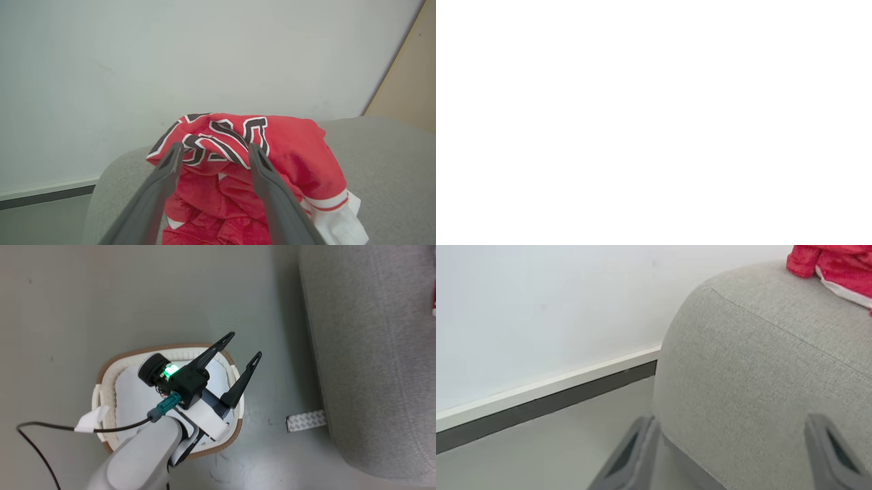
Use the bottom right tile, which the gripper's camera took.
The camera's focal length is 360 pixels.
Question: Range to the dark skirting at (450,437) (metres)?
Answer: 0.597 metres.

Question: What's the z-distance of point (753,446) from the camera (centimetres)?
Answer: 38.9 centimetres.

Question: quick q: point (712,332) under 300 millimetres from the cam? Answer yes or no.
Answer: No.

